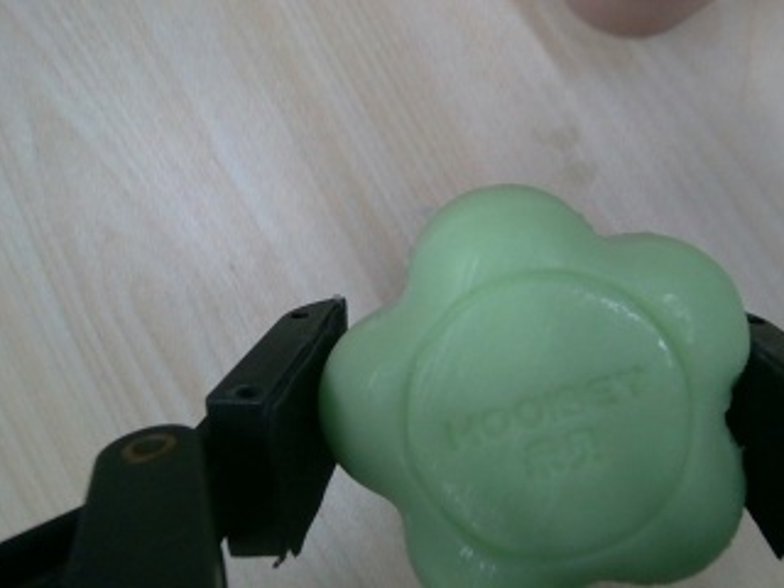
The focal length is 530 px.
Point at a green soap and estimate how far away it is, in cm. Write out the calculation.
Location: (525, 390)
Edges: (322, 387), (728, 387)
Apparent size = 728 − 322 = 406 px
Physical size ≈ 5.8 cm
Distance from the camera = focal length × physical size ÷ apparent size = 530 × 5.8 ÷ 406 = 7.6 cm
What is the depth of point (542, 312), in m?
0.069
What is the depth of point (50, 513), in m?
0.141
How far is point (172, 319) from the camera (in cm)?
14.1
